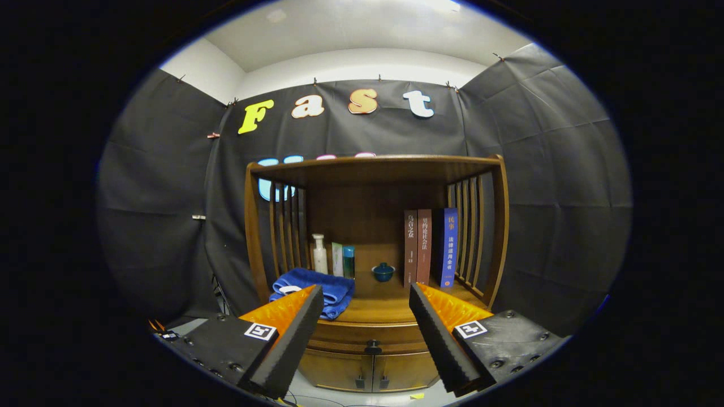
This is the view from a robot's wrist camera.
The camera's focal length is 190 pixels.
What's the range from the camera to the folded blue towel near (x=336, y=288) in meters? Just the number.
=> 0.405
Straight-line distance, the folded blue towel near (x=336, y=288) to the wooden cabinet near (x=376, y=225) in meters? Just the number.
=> 0.338
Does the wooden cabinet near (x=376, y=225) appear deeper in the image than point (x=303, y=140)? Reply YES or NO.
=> NO
